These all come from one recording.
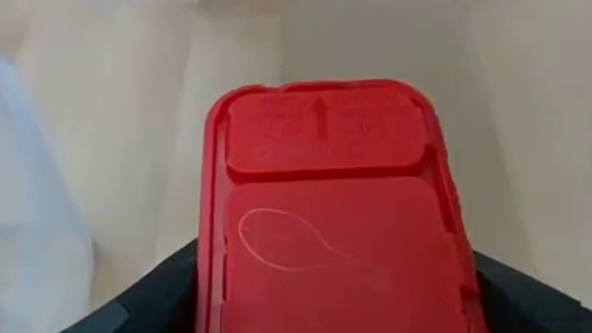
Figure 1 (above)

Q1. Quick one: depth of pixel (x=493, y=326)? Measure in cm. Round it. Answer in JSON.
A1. {"estimate_cm": 8}

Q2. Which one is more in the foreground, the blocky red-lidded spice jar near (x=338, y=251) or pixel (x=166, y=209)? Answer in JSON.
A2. {"estimate": "blocky red-lidded spice jar near (x=338, y=251)"}

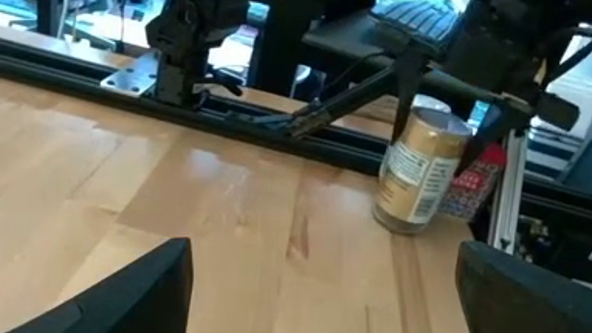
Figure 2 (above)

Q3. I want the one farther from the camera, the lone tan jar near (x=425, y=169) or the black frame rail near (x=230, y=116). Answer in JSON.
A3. {"estimate": "black frame rail"}

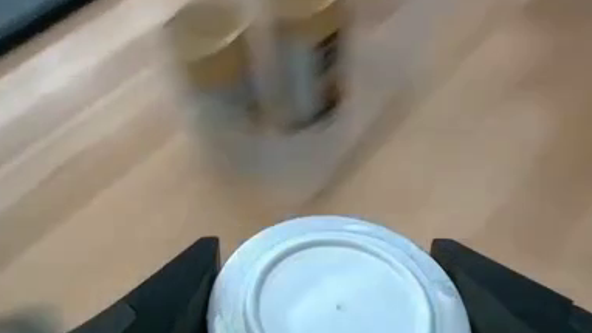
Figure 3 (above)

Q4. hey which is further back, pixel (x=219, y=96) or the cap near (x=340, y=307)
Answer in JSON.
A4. {"estimate": "pixel (x=219, y=96)"}

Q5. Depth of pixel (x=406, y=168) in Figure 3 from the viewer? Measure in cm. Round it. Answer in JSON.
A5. {"estimate_cm": 38}

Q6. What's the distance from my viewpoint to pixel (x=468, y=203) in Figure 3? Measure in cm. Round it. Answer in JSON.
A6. {"estimate_cm": 36}

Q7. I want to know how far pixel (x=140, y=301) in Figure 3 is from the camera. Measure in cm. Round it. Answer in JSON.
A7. {"estimate_cm": 7}

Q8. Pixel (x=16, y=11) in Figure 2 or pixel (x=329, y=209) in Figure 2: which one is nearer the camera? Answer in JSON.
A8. {"estimate": "pixel (x=329, y=209) in Figure 2"}

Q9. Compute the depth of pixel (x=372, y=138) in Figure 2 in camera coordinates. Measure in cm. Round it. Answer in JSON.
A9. {"estimate_cm": 63}

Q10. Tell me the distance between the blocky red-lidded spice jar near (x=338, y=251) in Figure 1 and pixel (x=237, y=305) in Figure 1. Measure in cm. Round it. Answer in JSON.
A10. {"estimate_cm": 2}

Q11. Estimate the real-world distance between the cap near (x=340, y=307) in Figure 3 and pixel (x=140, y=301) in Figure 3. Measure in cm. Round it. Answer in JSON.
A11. {"estimate_cm": 3}

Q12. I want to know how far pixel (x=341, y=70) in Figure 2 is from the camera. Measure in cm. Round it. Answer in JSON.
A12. {"estimate_cm": 86}

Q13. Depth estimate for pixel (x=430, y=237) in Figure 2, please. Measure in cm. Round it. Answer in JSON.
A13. {"estimate_cm": 50}

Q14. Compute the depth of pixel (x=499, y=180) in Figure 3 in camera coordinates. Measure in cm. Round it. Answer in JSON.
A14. {"estimate_cm": 37}

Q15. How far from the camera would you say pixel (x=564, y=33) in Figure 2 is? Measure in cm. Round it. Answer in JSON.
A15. {"estimate_cm": 42}

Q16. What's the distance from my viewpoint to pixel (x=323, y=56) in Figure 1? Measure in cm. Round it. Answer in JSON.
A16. {"estimate_cm": 25}

